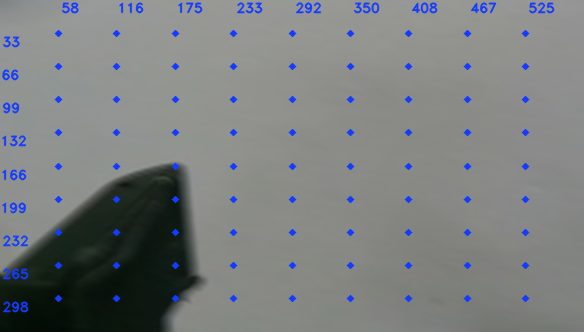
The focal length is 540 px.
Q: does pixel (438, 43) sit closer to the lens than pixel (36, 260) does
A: nope
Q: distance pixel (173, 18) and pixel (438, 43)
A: roughly 10.6 centimetres
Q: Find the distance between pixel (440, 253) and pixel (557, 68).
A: roughly 8.3 centimetres
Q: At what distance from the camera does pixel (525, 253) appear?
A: roughly 14.5 centimetres
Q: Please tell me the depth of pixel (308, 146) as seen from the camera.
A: roughly 17.9 centimetres
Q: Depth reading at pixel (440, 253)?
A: roughly 14.9 centimetres
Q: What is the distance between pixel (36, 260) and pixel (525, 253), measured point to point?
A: roughly 12.2 centimetres
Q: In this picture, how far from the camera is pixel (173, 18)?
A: roughly 22.6 centimetres
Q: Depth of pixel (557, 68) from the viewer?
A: roughly 17.9 centimetres
